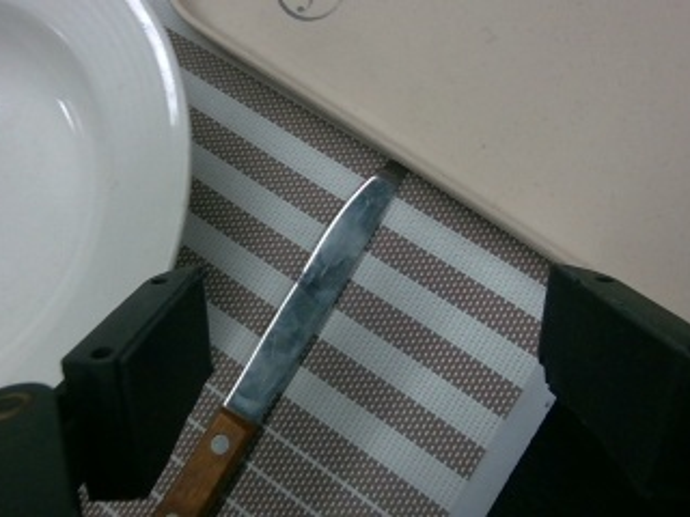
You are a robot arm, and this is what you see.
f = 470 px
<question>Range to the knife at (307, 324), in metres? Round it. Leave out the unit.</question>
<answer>0.16</answer>
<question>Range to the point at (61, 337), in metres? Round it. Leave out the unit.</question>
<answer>0.15</answer>
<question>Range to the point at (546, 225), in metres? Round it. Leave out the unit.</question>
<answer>0.16</answer>
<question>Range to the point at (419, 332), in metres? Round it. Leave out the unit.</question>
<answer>0.16</answer>
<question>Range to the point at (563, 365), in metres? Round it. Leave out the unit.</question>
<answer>0.10</answer>
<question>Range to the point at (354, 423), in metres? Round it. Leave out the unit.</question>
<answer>0.16</answer>
